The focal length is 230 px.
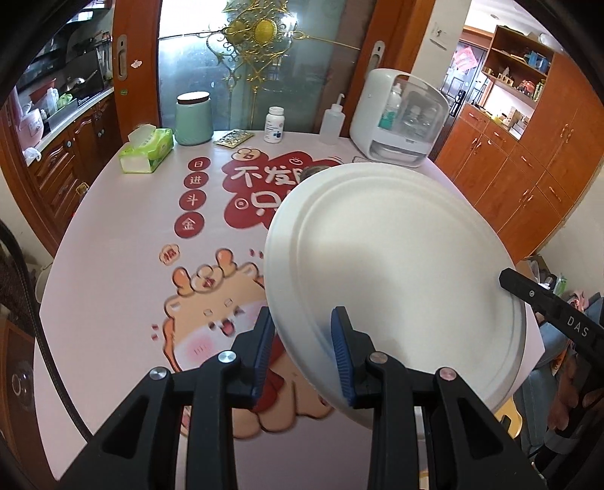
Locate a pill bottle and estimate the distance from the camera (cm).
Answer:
(275,124), 54.9 cm

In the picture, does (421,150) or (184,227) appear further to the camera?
(421,150)

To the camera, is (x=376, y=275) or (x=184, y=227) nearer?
(x=376, y=275)

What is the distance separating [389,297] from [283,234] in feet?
0.261

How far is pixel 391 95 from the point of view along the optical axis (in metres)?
0.487

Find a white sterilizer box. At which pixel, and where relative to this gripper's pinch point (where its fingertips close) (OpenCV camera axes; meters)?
[400,120], offset (0.299, -0.440, 0.431)

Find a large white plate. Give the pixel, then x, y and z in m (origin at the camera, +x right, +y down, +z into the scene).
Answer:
(396, 271), at (0.068, 0.011, 0.154)

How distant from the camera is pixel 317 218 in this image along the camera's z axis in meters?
0.156

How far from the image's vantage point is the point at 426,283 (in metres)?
0.153

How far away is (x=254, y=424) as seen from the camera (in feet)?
0.707

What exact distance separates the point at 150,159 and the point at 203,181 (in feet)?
0.501

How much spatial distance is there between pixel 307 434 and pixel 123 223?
0.458 m

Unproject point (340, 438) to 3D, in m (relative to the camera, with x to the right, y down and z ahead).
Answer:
(0.049, 0.226, 0.219)

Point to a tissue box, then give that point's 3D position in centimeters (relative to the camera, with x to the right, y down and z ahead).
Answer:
(147,150), at (-35.0, -24.2, 40.7)

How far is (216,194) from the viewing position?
430 millimetres

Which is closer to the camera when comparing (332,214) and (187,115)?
(332,214)

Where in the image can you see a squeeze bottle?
(333,124)

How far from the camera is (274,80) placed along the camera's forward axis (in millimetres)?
550

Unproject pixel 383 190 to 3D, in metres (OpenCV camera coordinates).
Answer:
(0.069, -0.054, 0.180)

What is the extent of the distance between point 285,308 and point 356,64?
0.771m

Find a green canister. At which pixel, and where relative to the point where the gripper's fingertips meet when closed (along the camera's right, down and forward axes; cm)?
[193, 118], offset (-27.4, -38.8, 34.5)

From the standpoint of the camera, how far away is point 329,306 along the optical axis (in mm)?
132

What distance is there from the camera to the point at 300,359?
0.105 m
